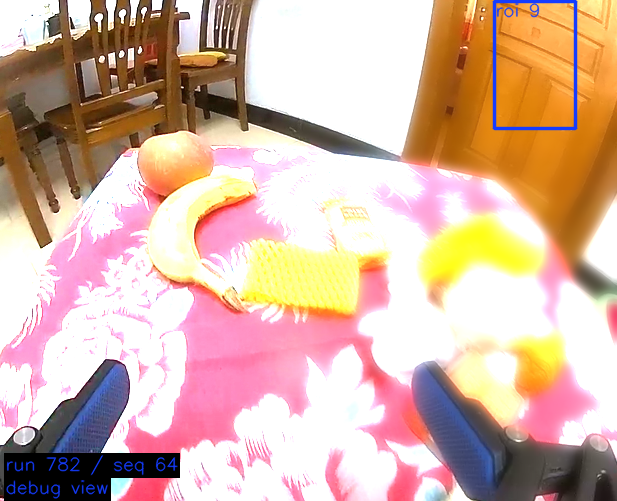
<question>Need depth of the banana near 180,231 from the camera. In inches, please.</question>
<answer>about 9.8 in</answer>
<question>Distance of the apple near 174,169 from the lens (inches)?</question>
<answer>about 11.6 in</answer>
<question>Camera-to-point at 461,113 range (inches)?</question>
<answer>about 61.3 in</answer>
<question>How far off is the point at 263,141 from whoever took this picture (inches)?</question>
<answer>about 70.5 in</answer>
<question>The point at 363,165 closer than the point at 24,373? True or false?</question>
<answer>false</answer>
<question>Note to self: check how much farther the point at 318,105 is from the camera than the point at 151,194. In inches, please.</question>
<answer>about 52.4 in</answer>
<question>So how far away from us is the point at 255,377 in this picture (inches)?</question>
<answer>about 7.8 in</answer>
